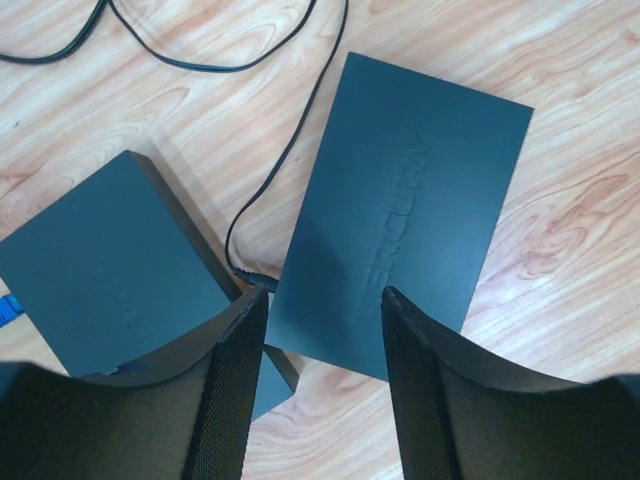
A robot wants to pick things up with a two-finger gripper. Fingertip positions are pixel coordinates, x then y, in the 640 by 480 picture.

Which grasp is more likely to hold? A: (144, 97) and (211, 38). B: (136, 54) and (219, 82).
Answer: A

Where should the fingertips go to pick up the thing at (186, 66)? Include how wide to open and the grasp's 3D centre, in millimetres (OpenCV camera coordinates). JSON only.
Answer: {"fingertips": [[147, 77], [170, 36]], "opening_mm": 27, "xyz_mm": [-96, -107, 222]}

